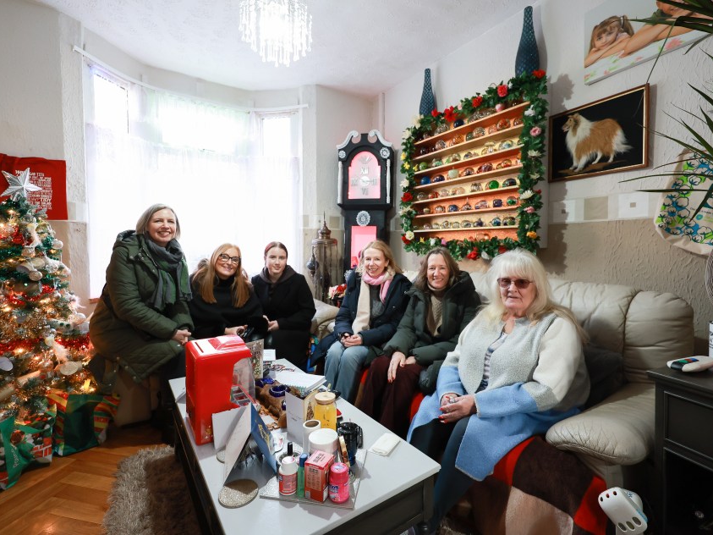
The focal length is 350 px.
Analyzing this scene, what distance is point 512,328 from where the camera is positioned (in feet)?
5.04

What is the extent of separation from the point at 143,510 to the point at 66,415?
85 centimetres

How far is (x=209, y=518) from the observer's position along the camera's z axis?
1.04 metres

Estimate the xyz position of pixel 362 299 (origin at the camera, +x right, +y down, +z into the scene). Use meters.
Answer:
(0.04, 0.22, 2.42)

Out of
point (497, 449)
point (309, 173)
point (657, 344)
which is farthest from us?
point (309, 173)

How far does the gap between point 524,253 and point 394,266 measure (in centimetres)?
103

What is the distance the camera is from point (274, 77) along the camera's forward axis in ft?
11.3

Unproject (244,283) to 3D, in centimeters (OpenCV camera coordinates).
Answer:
(-82, 11, 248)

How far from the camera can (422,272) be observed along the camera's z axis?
2.10 metres

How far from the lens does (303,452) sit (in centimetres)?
109

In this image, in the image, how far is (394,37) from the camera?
281 cm

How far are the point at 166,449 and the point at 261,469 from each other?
1.25 meters

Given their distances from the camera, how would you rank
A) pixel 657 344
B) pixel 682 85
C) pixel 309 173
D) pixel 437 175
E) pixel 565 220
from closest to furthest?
pixel 657 344
pixel 682 85
pixel 565 220
pixel 437 175
pixel 309 173

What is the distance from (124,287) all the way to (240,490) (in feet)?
5.07

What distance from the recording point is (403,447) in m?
1.17

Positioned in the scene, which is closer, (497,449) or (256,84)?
(497,449)

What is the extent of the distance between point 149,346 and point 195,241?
63.5 inches

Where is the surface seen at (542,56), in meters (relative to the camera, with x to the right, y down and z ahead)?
(1.27, -1.44, 2.41)

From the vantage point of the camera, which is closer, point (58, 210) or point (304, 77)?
point (58, 210)

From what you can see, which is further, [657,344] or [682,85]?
[682,85]

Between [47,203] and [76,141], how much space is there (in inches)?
20.8

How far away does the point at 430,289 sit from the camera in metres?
2.10

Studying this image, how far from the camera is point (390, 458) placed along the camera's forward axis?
1107mm
